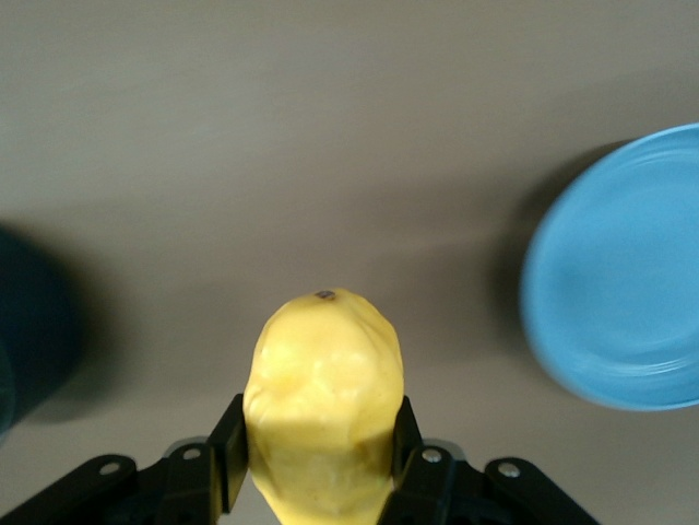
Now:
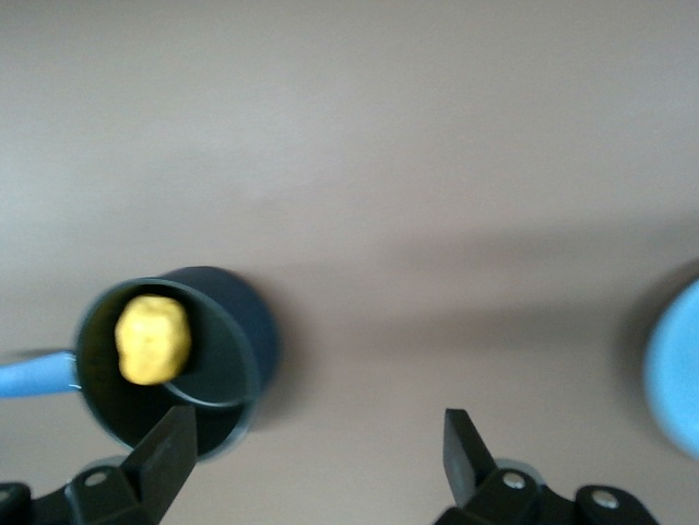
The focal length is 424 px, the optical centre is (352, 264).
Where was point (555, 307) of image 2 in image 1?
[392, 242]
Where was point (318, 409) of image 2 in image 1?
[128, 387]
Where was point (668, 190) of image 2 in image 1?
[514, 83]
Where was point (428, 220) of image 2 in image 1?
[224, 138]
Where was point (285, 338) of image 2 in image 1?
[71, 304]
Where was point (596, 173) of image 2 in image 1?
[426, 63]
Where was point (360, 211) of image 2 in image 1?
[136, 131]
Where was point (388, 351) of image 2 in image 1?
[199, 310]
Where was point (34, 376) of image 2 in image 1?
out of view
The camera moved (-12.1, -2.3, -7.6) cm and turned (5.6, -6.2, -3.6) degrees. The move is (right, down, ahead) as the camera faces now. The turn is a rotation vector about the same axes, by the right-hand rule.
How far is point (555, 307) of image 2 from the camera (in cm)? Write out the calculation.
Match in image 1: (392, 242)
Lens distortion: small
Without the rotation = (392, 242) rotated by (-5.6, 6.2, 3.6) degrees = (439, 288)
Parallax in x = 439 - 555 = -116 px
Pixels from centre = 439 - 352 = 87 px
Depth = (focal length * move right - pixels from centre * move ahead) / parallax = (424 * (-12.1) - 87 * (-7.6)) / (-116) = (-5130.4 - (-661.2)) / (-116) = -4469.2 / (-116) = 38.5 cm
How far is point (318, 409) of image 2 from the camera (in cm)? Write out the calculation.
Match in image 1: (128, 387)
Lens distortion: small
Without the rotation = (128, 387) rotated by (-5.6, 6.2, 3.6) degrees = (170, 413)
Parallax in x = 170 - 318 = -148 px
Pixels from centre = 170 - 352 = -182 px
Depth = (focal length * move right - pixels from centre * move ahead) / parallax = (424 * (-12.1) - (-182) * (-7.6)) / (-148) = (-5130.4 - 1383.2) / (-148) = -6513.6 / (-148) = 44.0 cm
